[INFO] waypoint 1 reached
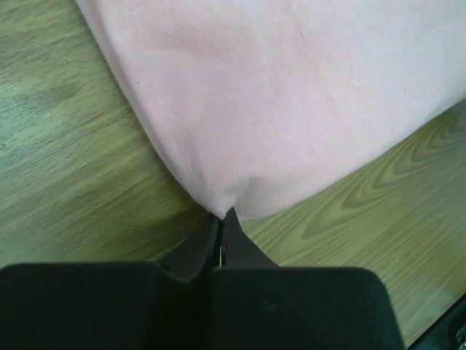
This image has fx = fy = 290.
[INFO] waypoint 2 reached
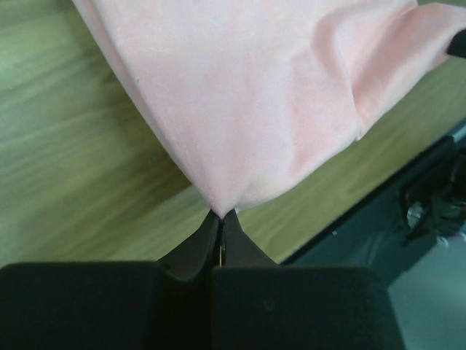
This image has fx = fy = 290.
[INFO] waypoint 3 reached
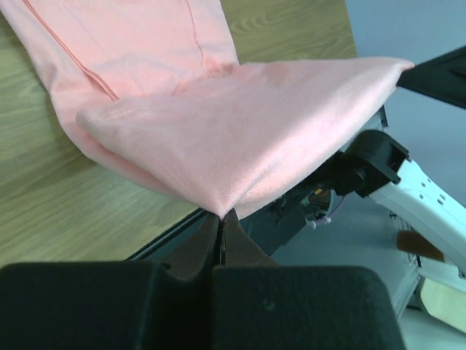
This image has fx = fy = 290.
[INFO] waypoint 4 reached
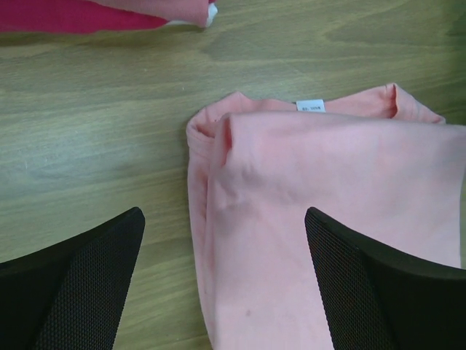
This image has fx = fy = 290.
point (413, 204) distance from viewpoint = 24 cm
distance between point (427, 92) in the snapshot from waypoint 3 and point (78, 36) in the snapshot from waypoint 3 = 31 cm
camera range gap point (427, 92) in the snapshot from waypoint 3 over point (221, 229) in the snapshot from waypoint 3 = 12 cm
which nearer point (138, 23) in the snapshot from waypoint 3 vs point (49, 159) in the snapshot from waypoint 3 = point (49, 159) in the snapshot from waypoint 3
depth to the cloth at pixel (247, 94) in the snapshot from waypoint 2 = 18 cm
